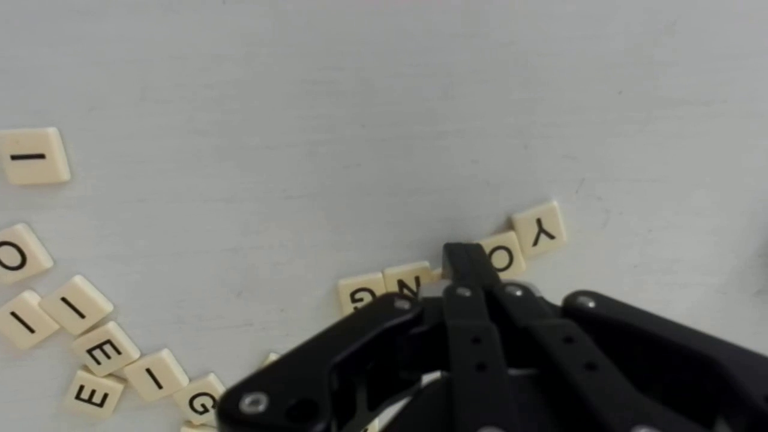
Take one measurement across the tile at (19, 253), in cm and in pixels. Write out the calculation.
True size ≈ 1.9 cm
Edges: (9, 227), (28, 277)
Apparent size = √((28 - 9)² + (277 - 227)²) = 53 px
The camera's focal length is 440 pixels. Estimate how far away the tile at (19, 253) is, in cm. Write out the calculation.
Depth = focal length · true size / apparent size = 440 · 1.9 / 53 = 15.8 cm
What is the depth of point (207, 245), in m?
0.17
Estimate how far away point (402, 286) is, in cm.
17.8
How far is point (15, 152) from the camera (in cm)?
14.9
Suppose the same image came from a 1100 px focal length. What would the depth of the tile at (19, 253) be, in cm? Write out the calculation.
Depth = focal length · true size / apparent size = 1100 · 1.9 / 53 = 39.4 cm
